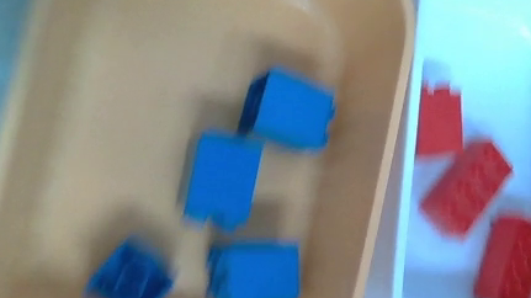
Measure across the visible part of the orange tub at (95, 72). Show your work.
True size ≈ 16.2 cm
Edge pixels: (2, 125), (381, 206)
Apparent size = √((381 - 2)² + (206 - 125)²) = 388 px
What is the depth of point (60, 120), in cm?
23.4
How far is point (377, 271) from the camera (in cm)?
25.2
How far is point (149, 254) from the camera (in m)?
0.235
